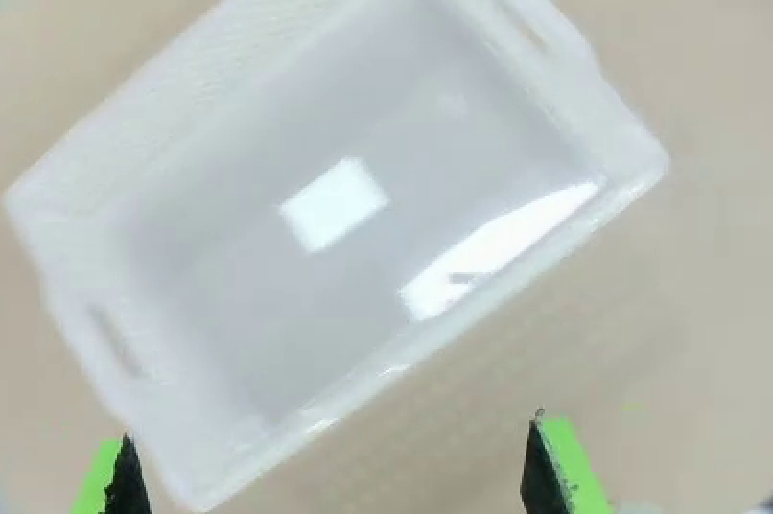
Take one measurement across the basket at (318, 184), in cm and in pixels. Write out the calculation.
Actual size ≈ 21.4 cm
Opposite edges: (198, 22), (438, 347)
Size in pixels = √((438 - 198)² + (347 - 22)²) = 404 px
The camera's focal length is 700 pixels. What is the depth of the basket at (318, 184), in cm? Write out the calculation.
Distance = focal length · actual size / size in pixels = 700 · 21.4 / 404 = 37.1 cm
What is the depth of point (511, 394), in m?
0.37
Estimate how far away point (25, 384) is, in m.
0.45
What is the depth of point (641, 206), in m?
0.36
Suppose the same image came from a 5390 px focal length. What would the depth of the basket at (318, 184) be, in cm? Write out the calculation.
Distance = focal length · actual size / size in pixels = 5390 · 21.4 / 404 = 285.5 cm
